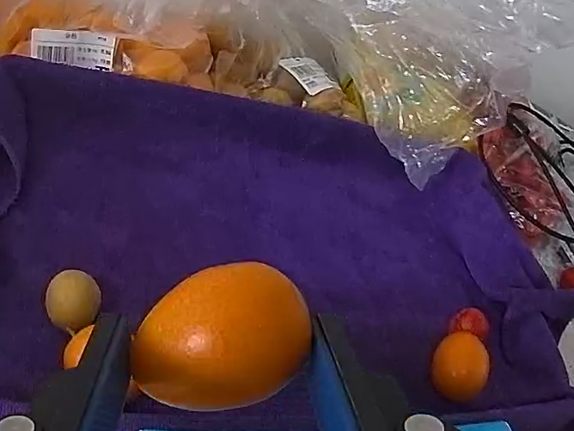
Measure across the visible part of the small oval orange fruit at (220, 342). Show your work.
Actual span ≈ 3.0 cm
Endpoints: (211, 267), (228, 407)
Span in the image = √((228 − 211)² + (407 − 267)²) = 141 px
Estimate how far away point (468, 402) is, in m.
0.25
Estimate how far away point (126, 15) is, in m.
0.29
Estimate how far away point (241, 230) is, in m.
0.29
